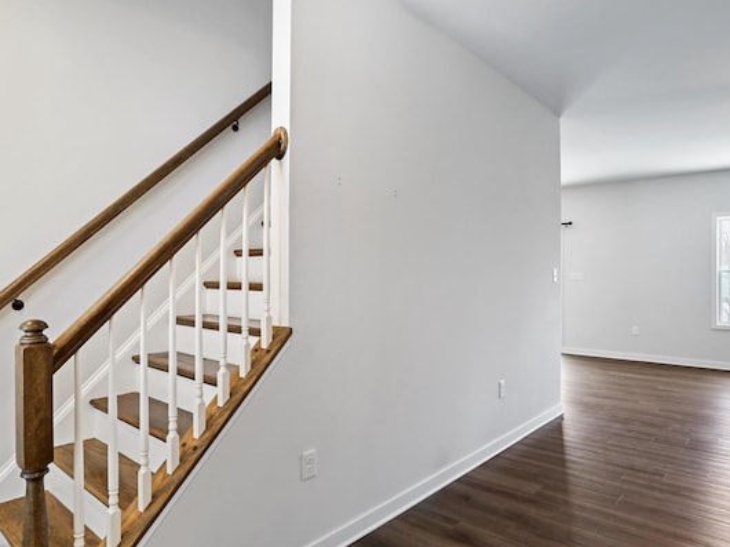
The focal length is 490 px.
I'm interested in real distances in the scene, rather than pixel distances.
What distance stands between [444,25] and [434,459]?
2.43 metres

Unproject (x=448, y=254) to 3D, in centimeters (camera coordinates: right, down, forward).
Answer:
(48, -11, 287)

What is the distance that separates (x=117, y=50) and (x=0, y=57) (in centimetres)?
53

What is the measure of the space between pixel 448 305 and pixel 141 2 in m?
2.36

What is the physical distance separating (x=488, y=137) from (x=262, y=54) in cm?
157

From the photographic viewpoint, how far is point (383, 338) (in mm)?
2391

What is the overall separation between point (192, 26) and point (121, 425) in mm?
2215

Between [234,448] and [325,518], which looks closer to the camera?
[234,448]

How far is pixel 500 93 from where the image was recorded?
339cm

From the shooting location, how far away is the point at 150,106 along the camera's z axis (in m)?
2.65

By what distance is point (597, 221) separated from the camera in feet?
23.9

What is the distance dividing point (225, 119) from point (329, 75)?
1026 millimetres

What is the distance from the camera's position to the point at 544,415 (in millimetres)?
3996

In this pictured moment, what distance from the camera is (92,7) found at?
2.43m

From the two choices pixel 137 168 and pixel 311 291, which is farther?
pixel 137 168

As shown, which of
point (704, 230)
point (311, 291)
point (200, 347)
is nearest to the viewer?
point (200, 347)

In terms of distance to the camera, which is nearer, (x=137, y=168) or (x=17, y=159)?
(x=17, y=159)

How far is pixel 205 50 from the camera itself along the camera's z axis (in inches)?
114

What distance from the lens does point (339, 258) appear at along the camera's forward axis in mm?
2162

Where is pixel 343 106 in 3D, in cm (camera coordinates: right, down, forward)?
(-10, -74, 220)

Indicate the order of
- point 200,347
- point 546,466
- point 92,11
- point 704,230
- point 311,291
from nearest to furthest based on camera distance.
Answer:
point 200,347 < point 311,291 < point 92,11 < point 546,466 < point 704,230

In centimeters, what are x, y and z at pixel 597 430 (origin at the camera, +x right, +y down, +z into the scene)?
(180, 122, 382)

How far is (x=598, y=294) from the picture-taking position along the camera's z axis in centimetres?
727
